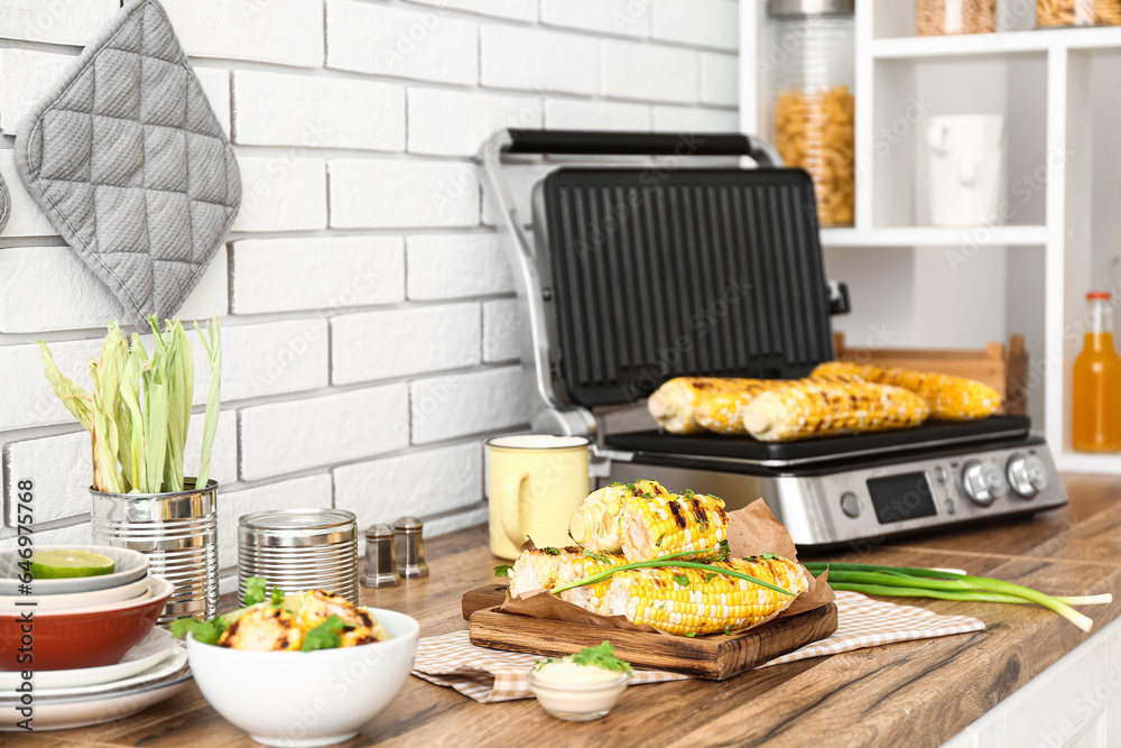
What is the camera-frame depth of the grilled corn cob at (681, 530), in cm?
189.9
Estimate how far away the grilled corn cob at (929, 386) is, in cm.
239.8
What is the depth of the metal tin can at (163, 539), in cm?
189.0
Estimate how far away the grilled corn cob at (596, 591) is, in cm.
187.5
